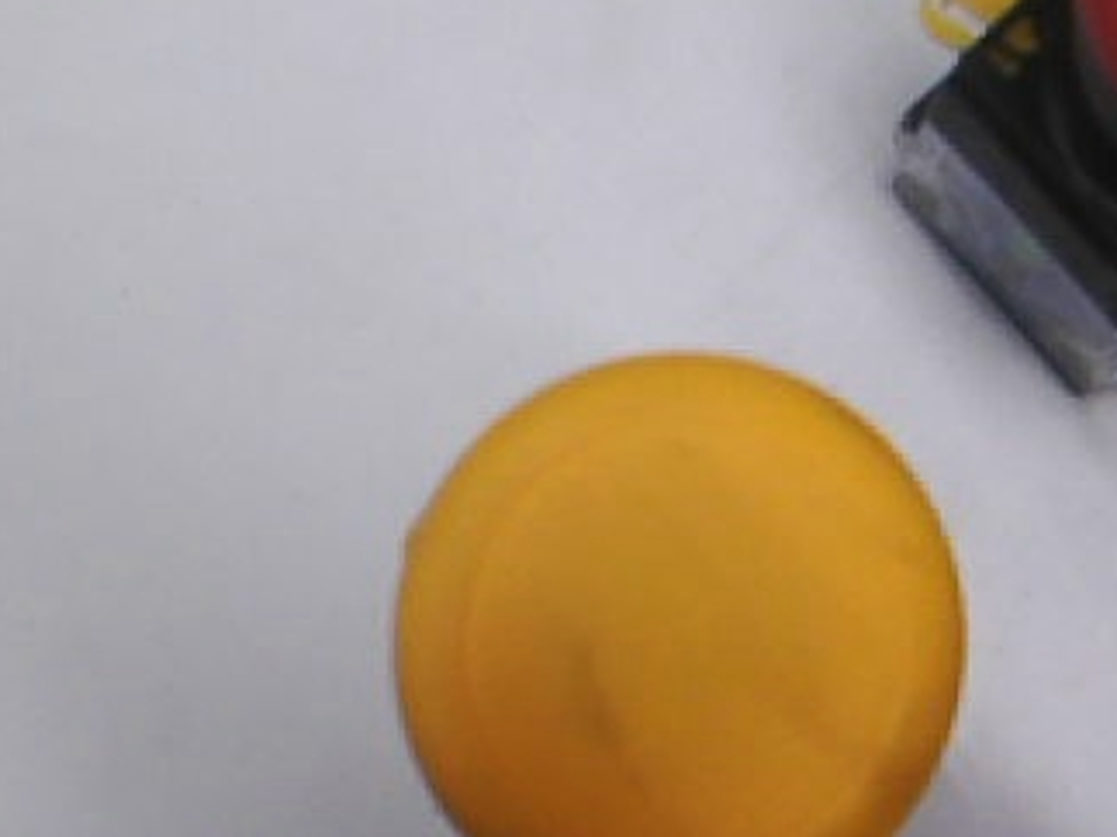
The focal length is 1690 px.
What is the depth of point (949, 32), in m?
0.153
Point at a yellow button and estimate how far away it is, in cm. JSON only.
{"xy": [679, 596], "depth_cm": 11.1}
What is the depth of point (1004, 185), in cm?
16.1
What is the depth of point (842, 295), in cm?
18.8
